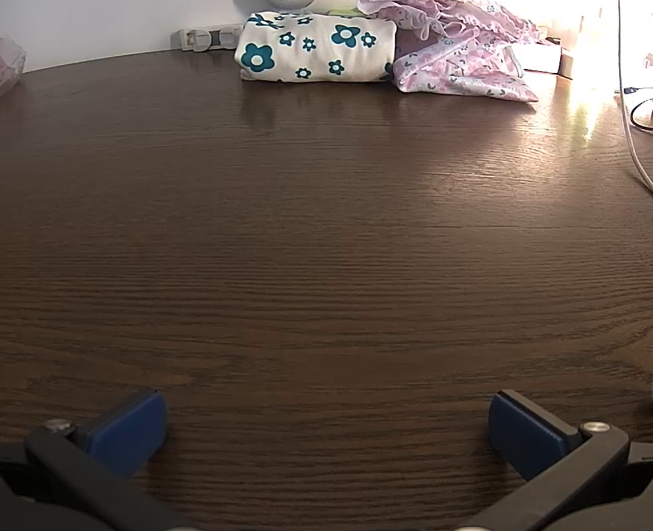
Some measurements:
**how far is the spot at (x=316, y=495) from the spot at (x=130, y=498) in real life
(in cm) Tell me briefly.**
Estimated: 8.2 cm.

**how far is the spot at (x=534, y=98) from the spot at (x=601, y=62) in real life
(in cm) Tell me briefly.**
Estimated: 19.4 cm.

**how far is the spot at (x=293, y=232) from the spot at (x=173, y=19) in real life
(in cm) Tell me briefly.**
Estimated: 55.0 cm.

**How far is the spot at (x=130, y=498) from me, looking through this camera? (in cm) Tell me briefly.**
Somewhere near 7.0 cm.

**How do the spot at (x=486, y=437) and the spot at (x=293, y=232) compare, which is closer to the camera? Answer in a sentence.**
Pretty sure it's the spot at (x=486, y=437).

